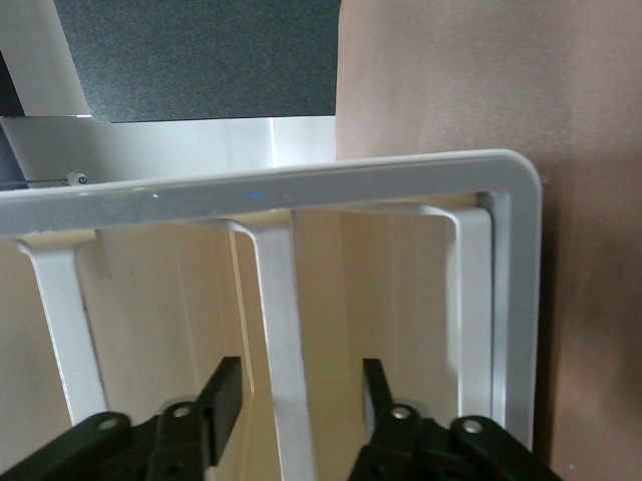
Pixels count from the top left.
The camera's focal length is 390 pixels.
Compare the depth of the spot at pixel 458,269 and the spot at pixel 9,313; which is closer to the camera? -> The spot at pixel 458,269
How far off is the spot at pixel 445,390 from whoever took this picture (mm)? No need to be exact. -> 153 mm
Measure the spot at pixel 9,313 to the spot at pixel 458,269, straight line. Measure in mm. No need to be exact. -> 188 mm
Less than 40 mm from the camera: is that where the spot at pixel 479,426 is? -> No
